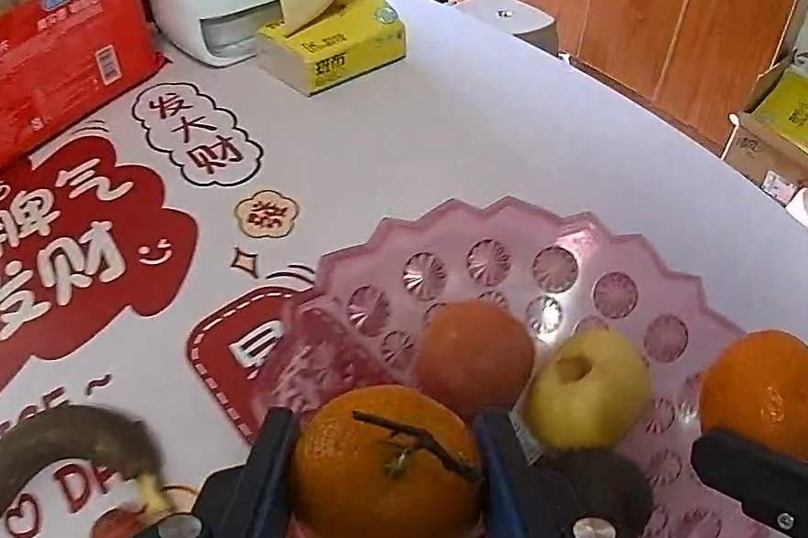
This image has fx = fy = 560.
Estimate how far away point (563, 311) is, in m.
0.342
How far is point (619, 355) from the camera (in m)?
0.275
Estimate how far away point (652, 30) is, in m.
1.599
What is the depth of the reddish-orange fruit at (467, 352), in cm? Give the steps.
Real size ≈ 6.3 cm
Edge pixels: (425, 324), (523, 389)
Apparent size = √((523 - 425)² + (389 - 324)²) = 118 px
Distance = focal length × real size / apparent size = 560 × 6.3 / 118 = 29.9 cm
